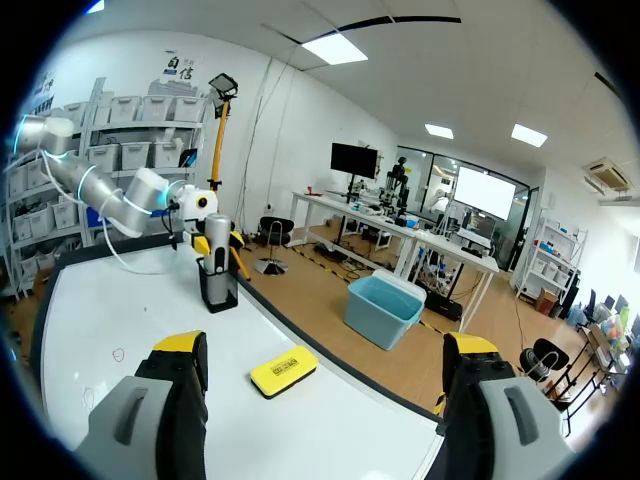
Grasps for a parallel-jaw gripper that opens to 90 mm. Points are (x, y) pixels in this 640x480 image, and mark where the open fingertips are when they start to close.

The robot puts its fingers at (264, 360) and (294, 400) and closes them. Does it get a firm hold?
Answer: Yes

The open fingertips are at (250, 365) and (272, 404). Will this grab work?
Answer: No

